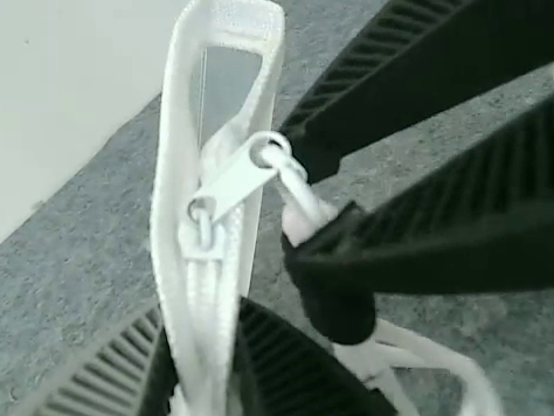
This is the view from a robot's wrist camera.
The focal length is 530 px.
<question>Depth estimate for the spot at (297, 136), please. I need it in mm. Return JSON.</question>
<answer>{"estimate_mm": 115}</answer>
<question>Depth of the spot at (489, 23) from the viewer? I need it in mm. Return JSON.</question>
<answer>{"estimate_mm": 101}</answer>
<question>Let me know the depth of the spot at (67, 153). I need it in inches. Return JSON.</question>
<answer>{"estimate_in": 22.9}</answer>
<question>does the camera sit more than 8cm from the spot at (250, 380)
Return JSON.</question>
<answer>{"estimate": true}</answer>
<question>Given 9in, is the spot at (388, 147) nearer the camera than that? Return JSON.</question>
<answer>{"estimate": false}</answer>
